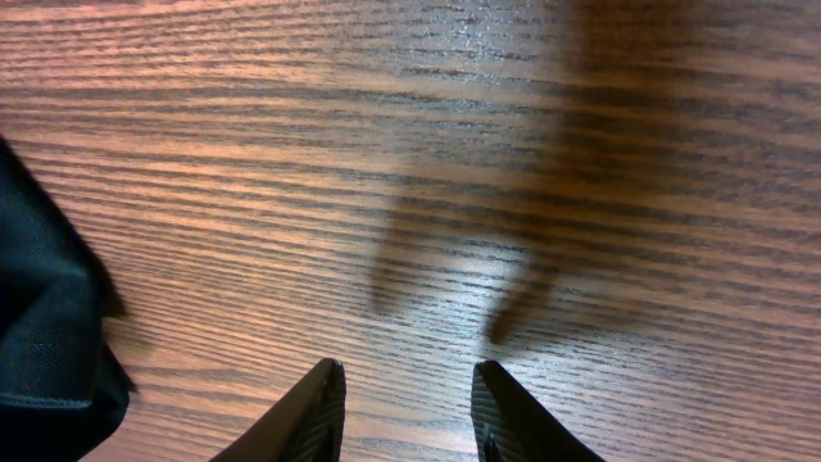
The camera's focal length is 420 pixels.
Distance from the claw tips to the black soft-fabric garment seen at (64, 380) is estimated at 0.122 m.
